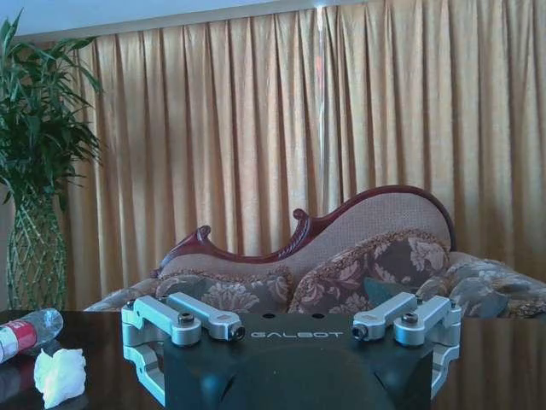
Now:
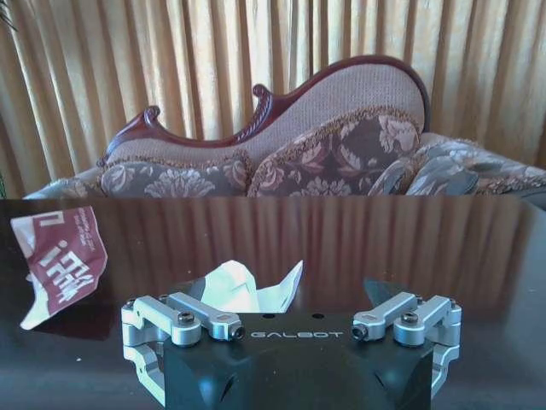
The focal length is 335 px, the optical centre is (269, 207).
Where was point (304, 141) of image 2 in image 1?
[342, 259]
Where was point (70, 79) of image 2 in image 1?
[133, 202]
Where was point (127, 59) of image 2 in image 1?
[183, 186]
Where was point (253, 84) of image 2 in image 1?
[292, 208]
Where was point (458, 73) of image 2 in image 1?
[476, 197]
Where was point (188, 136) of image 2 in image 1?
[232, 252]
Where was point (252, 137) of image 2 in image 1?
[292, 254]
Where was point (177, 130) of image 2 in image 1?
[222, 247]
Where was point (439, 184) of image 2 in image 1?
[473, 304]
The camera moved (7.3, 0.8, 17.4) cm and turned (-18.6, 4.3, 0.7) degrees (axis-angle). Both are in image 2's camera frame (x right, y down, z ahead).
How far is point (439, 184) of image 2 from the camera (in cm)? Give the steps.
Same point in image 1: (473, 304)
Lens distortion: small
With the camera's turn undone = (473, 304) rotated by (18.6, -4.3, -0.7) degrees = (434, 189)
Disparity in x = 434 - 439 = -5 px, too small to triangulate
Estimated depth: about 89.3 cm
